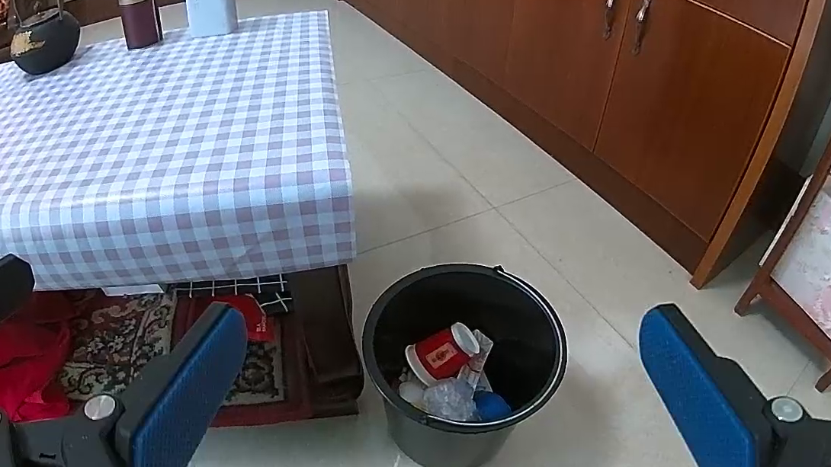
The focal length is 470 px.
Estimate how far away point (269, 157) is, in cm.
41.7
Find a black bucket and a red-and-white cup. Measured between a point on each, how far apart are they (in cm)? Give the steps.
Black bucket: at (524, 369), depth ≈ 60.9 cm
Red-and-white cup: at (435, 359), depth ≈ 57.8 cm
Difference across the image ≈ 12.8 cm
Depth difference = 60.9 - 57.8 = 3.1 cm
Distance = √(difference across the image² + depth difference²) = √(12.8² + 3.1²) = 13.2 cm
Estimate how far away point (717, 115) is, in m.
0.793
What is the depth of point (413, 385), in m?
0.590
